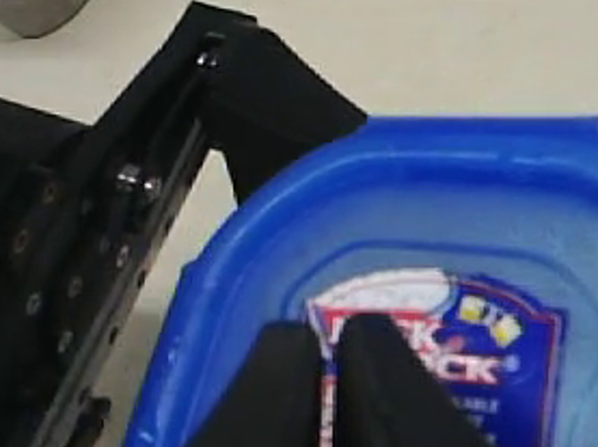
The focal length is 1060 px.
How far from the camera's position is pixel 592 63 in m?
0.350

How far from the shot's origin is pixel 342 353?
0.357ft

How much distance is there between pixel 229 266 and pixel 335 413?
5.8 centimetres

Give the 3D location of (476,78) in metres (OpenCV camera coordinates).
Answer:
(0.062, -0.051, 0.370)

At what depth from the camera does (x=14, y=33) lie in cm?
52.3

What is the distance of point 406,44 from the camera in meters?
0.393

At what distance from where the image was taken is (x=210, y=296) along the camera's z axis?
165 millimetres

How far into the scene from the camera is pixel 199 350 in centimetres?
16.1

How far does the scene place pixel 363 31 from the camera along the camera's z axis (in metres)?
0.406

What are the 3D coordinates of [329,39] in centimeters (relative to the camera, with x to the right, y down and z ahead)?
(1.2, -7.2, 41.4)

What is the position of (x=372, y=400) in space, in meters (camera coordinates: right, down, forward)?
(0.007, 0.016, 0.097)

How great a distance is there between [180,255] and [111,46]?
128 mm

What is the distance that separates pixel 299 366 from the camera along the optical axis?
103 mm

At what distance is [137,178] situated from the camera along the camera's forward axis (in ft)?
0.705
